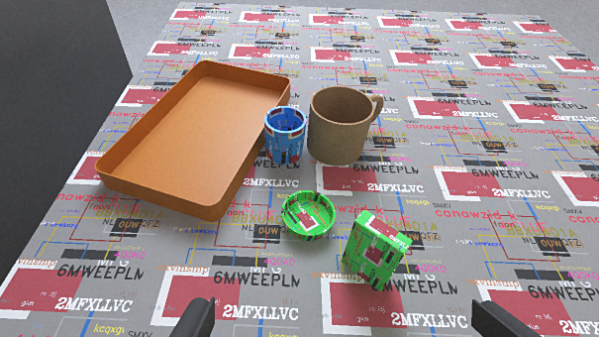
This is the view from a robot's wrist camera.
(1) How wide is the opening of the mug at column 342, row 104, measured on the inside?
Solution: Approximately 3.1 in
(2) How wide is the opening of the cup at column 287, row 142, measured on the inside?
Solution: Approximately 1.9 in
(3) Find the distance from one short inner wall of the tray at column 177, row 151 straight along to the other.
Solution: Approximately 10.9 in
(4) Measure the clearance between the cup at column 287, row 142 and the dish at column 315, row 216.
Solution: Approximately 2.4 in
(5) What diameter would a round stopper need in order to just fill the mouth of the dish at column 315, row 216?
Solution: Approximately 2.3 in
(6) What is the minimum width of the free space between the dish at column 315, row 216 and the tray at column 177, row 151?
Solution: Approximately 2.6 in
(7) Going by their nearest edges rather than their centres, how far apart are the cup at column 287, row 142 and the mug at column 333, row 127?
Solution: Approximately 0.2 in
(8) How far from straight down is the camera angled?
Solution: Approximately 42°
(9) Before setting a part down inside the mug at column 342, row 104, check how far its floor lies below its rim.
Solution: Approximately 2.8 in
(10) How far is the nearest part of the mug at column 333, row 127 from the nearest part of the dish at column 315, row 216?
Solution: Approximately 2.5 in
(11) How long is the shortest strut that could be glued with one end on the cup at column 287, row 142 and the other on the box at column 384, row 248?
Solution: Approximately 5.7 in
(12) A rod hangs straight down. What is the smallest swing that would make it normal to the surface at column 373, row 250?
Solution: Approximately 90°
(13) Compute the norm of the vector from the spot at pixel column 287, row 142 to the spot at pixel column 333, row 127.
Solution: Approximately 2.4 in
